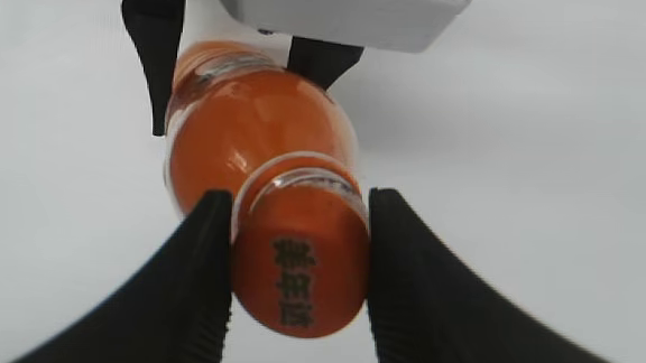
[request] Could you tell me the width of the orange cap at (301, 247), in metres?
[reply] Something like 0.027 metres.
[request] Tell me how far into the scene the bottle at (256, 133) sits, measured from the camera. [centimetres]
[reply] The bottle at (256, 133) sits about 15.4 centimetres away.
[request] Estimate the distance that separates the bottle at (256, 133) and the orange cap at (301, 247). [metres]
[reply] 0.054 metres
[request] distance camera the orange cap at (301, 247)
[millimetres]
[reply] Estimated at 106 millimetres.
